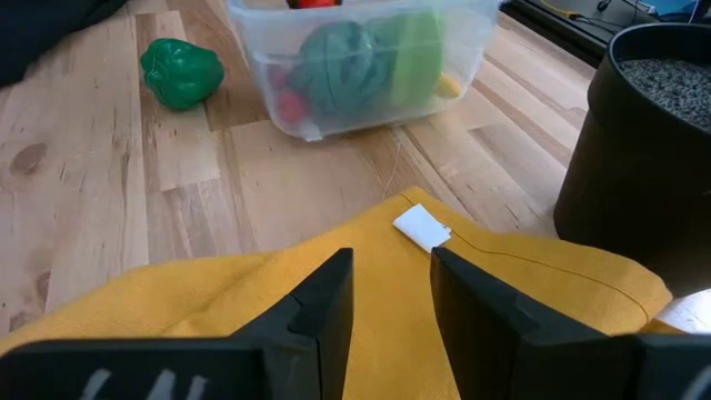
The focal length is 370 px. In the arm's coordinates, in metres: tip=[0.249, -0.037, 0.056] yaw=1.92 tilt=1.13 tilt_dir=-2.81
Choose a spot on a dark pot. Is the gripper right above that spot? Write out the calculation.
Dark pot: at (643, 145)
Spot straight below the gripper: (379, 351)
Offset right in the picture ~ 0.098 m
Offset up in the picture ~ 0.050 m
Picture right, in the arm's axes = (cos(yaw), sin(yaw)) = (cos(1.92), sin(1.92)) = (-0.342, 0.940)
Picture up, in the arm's axes = (-sin(yaw), cos(yaw)) = (-0.940, -0.342)
Move = offset right * picture right + offset up * picture up = 0.098 * (-0.342, 0.940) + 0.050 * (-0.940, -0.342) = (-0.081, 0.075) m
New position = tip + move = (0.249, -0.037) + (-0.081, 0.075) = (0.168, 0.038) m
Distance to move = sqrt((-0.081)**2 + 0.075**2) = 0.110 m
Lined up (within 0.02 m)? 0.110 >= 0.02, so no
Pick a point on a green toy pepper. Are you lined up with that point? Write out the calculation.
Green toy pepper: at (181, 72)
Spot straight below the gripper: (379, 351)
Offset right in the picture ~ -0.131 m
Offset up in the picture ~ 0.172 m
Picture right, in the arm's axes = (cos(yaw), sin(yaw)) = (cos(1.92), sin(1.92)) = (-0.342, 0.940)
Picture up, in the arm's axes = (-sin(yaw), cos(yaw)) = (-0.940, -0.342)
Move = offset right * picture right + offset up * picture up = -0.131 * (-0.342, 0.940) + 0.172 * (-0.940, -0.342) = (-0.117, -0.182) m
New position = tip + move = (0.249, -0.037) + (-0.117, -0.182) = (0.132, -0.219) m
Distance to move = sqrt((-0.117)**2 + (-0.182)**2) = 0.216 m
Lined up (within 0.02 m)? 0.216 >= 0.02, so no
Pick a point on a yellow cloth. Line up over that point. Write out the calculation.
Yellow cloth: at (367, 282)
Spot straight below the gripper: (379, 351)
Offset right in the picture ~ -0.005 m
Offset up in the picture ~ 0.031 m
Picture right, in the arm's axes = (cos(yaw), sin(yaw)) = (cos(1.92), sin(1.92)) = (-0.342, 0.940)
Picture up, in the arm's axes = (-sin(yaw), cos(yaw)) = (-0.940, -0.342)
Move = offset right * picture right + offset up * picture up = -0.005 * (-0.342, 0.940) + 0.031 * (-0.940, -0.342) = (-0.027, -0.015) m
New position = tip + move = (0.249, -0.037) + (-0.027, -0.015) = (0.222, -0.052) m
Distance to move = sqrt((-0.027)**2 + (-0.015)**2) = 0.031 m
Lined up before moving (within 0.02 m)? 0.031 >= 0.02, so no
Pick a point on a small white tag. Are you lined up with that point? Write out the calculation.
Small white tag: at (422, 227)
Spot straight below the gripper: (379, 351)
Offset right in the picture ~ 0.024 m
Offset up in the picture ~ 0.059 m
Picture right, in the arm's axes = (cos(yaw), sin(yaw)) = (cos(1.92), sin(1.92)) = (-0.342, 0.940)
Picture up, in the arm's axes = (-sin(yaw), cos(yaw)) = (-0.940, -0.342)
Move = offset right * picture right + offset up * picture up = 0.024 * (-0.342, 0.940) + 0.059 * (-0.940, -0.342) = (-0.064, 0.002) m
New position = tip + move = (0.249, -0.037) + (-0.064, 0.002) = (0.185, -0.035) m
Distance to move = sqrt((-0.064)**2 + 0.002**2) = 0.064 m
Lined up (within 0.02 m)? 0.064 >= 0.02, so no
